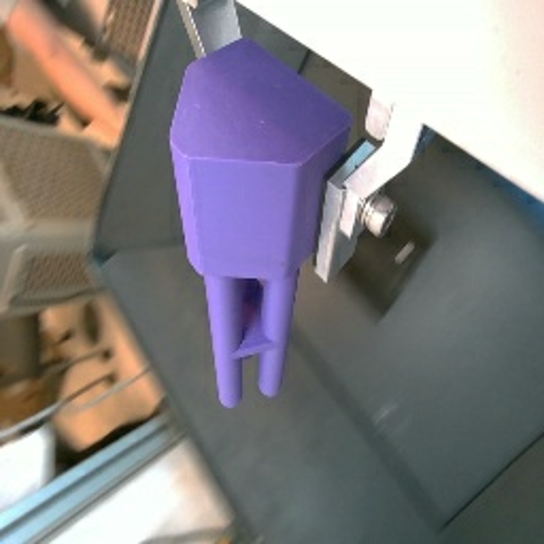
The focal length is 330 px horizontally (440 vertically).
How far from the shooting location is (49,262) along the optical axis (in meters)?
1.206

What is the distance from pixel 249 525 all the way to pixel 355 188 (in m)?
0.460

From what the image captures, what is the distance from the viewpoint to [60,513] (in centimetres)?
40.8

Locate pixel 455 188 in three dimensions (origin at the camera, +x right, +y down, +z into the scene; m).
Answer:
(0.249, -0.083, 0.432)

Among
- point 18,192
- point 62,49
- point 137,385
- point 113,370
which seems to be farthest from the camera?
point 113,370

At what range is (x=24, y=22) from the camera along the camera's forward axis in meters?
0.841

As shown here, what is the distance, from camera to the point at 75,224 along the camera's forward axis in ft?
3.912

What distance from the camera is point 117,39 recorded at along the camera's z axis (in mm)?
853

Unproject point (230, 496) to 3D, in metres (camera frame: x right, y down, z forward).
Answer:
(-0.051, 0.243, 0.477)

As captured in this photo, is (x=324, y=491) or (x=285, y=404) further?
(x=285, y=404)

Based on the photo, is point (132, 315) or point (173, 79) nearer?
point (173, 79)

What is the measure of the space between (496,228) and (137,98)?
53.6 cm

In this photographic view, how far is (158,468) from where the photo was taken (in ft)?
1.781

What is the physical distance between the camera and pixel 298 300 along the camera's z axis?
1.846 feet

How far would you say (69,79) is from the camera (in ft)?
2.802

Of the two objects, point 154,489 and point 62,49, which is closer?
point 154,489

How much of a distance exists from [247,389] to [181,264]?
0.217m

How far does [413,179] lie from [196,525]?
51.7cm

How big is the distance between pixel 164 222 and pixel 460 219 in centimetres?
48.1

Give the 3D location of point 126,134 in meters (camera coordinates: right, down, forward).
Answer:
(-0.233, -0.171, 0.550)

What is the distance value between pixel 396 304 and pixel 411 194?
120mm

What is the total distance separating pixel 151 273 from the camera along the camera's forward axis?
0.613 meters

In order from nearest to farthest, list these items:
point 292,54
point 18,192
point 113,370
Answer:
point 292,54, point 18,192, point 113,370
